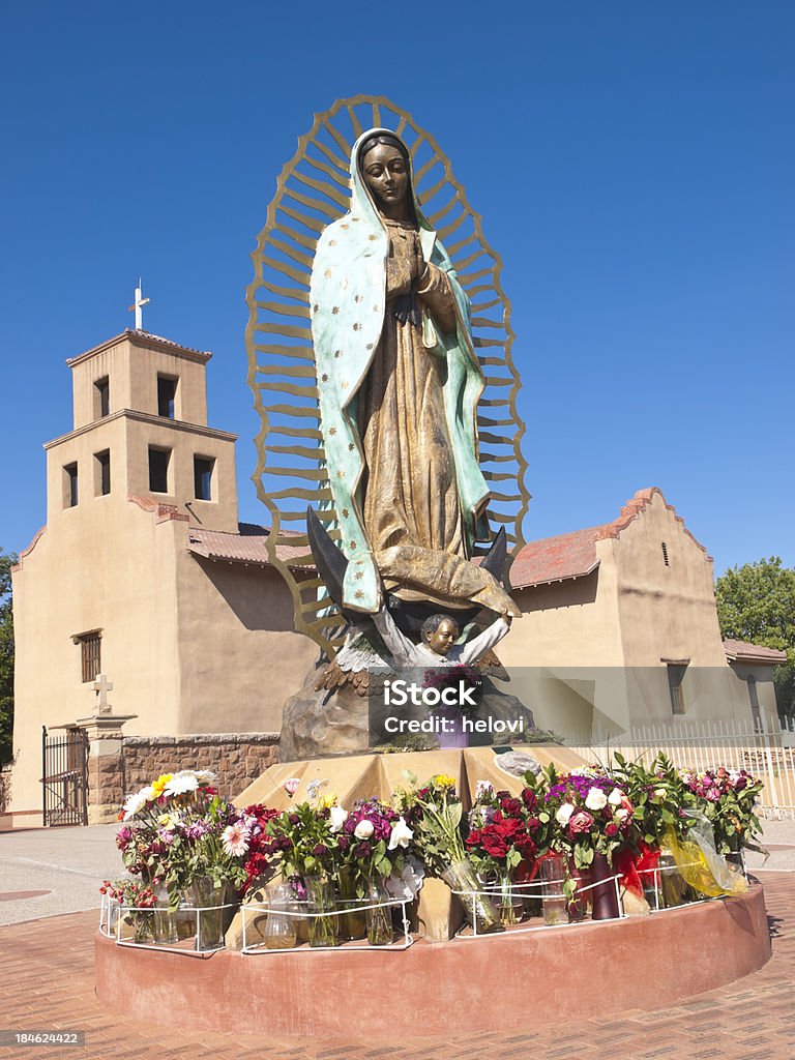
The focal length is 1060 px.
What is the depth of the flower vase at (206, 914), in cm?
562.1
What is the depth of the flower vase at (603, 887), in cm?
558.2
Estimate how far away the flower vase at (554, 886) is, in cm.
566.0
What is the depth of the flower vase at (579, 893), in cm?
562.9
